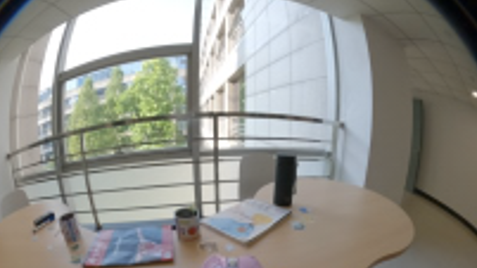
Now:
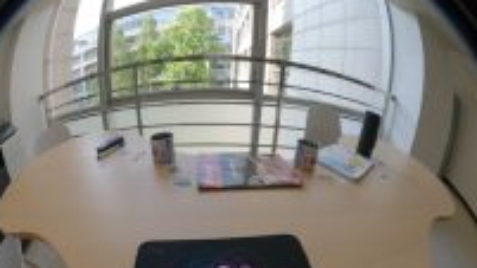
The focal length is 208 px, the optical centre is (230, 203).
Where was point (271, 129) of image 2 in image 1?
[211, 185]
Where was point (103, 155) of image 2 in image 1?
[38, 228]
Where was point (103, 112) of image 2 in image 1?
[58, 177]
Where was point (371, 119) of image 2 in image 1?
[283, 164]
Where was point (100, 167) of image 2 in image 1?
[34, 240]
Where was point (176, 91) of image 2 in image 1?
[120, 155]
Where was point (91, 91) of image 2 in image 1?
[48, 155]
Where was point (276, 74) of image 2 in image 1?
[211, 128]
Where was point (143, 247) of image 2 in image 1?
out of view
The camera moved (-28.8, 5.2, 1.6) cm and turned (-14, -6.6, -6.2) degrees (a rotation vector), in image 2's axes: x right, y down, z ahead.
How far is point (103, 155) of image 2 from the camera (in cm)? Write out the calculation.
In image 1: (38, 228)
Lens distortion: too large to triangulate
Estimated depth ≈ 67.1 cm
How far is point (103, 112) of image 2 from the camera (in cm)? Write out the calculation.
In image 1: (58, 177)
Lens distortion: too large to triangulate
Estimated depth ≈ 166.7 cm
